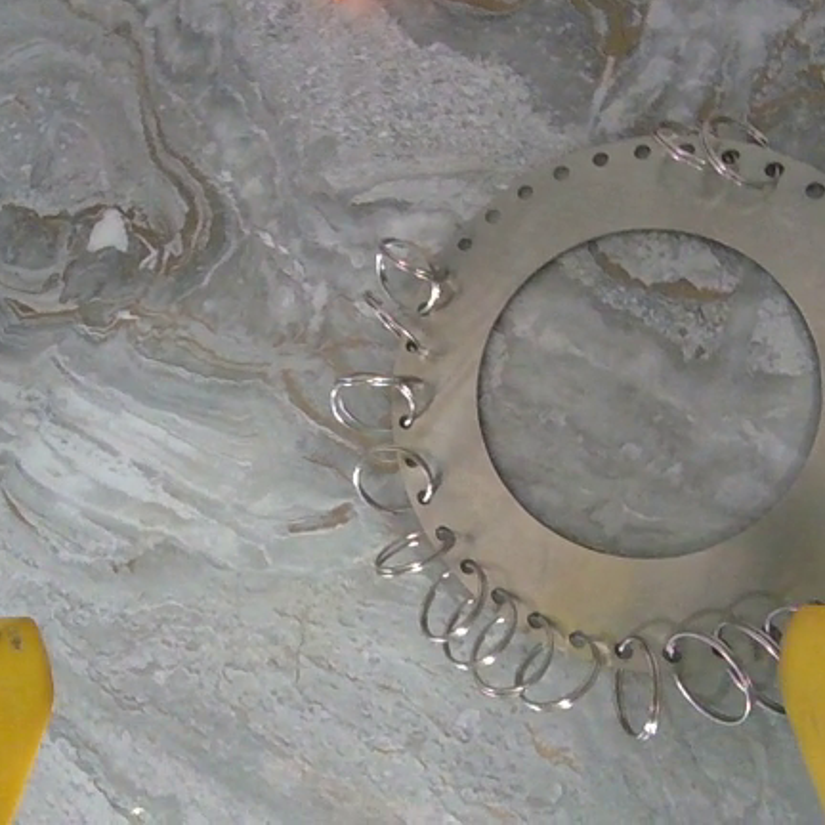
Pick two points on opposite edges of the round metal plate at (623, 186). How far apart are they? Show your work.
Physical span ≈ 12.4 cm
Edges: (635, 139), (704, 608)
Span in the image = √((704 − 635)² + (608 − 139)²) = 474 px
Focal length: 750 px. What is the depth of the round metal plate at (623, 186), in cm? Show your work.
Depth = focal length × physical span ÷ span in the image = 750 × 12.4 ÷ 474 = 19.6 cm
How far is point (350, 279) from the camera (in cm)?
23.9
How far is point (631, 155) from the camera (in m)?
0.205
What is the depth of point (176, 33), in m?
0.295
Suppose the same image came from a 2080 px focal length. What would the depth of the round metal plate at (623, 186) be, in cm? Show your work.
Depth = focal length × physical span ÷ span in the image = 2080 × 12.4 ÷ 474 = 54.4 cm
